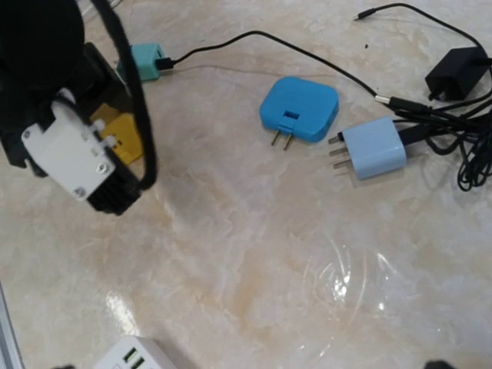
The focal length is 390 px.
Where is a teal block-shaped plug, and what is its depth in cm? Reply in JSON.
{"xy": [147, 54], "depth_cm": 42.2}
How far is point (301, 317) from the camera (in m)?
0.279
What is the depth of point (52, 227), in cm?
37.3
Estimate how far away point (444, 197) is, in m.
0.293
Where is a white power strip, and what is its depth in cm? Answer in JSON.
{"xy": [135, 353], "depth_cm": 26.4}
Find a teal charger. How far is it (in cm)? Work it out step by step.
Position in the image: (300, 108)
Endpoints: (263, 103), (330, 125)
Apparent size = √((330 - 263)² + (125 - 103)²) = 71 px
Real size ≈ 6.6 cm
Distance from the camera = focal length × real size / apparent size = 390 × 6.6 / 71 = 36.3 cm
